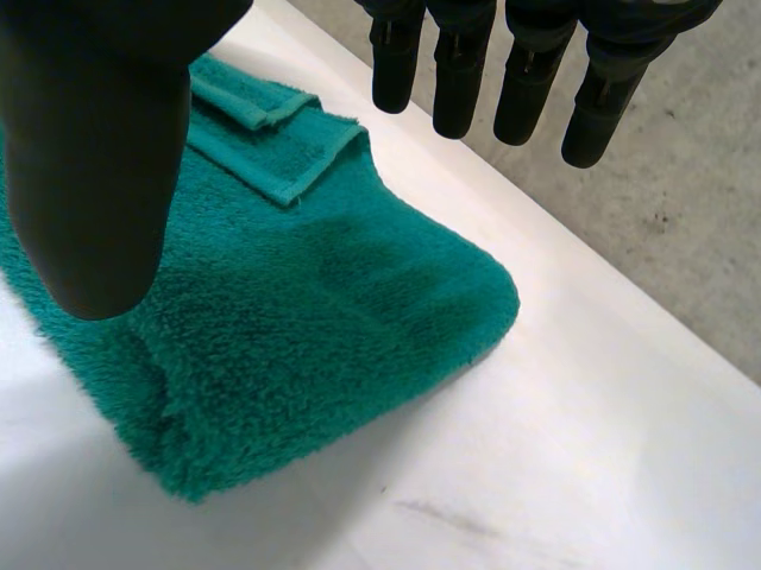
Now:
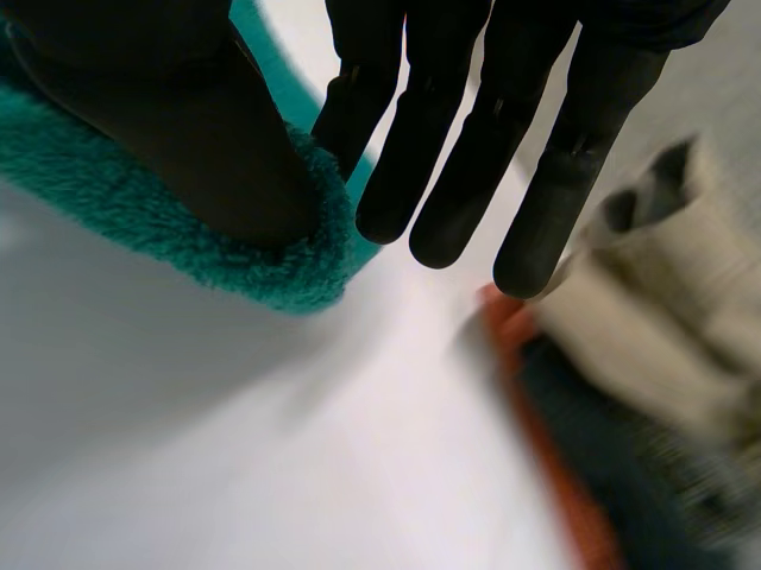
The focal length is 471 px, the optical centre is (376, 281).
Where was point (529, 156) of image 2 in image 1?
[707, 308]
